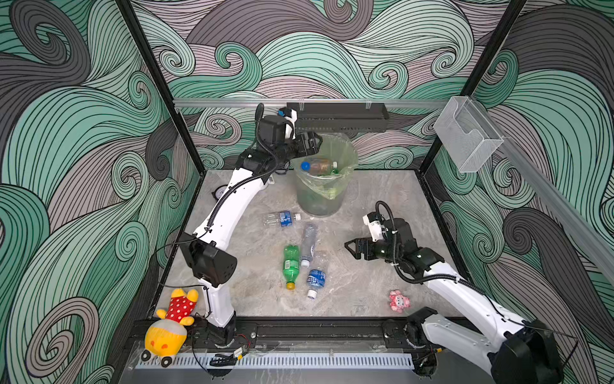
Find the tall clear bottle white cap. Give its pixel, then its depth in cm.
(311, 232), 98.3 cm
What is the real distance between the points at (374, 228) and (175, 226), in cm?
84.5
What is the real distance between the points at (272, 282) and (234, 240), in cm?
24.2
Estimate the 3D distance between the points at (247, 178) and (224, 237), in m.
0.135
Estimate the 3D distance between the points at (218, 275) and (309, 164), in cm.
49.1
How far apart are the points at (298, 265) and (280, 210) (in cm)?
28.3
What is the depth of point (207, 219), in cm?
48.6
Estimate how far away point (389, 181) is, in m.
1.188
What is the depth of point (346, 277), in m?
0.877
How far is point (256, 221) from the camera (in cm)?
103.1
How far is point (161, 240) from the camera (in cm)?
92.7
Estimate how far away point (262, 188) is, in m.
1.149
